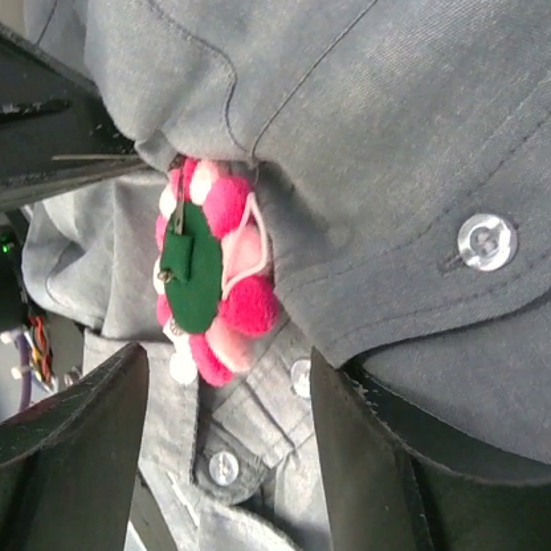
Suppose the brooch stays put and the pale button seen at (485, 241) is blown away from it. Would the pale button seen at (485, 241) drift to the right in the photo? Yes
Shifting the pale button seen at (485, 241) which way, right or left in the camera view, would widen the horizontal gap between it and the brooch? Right
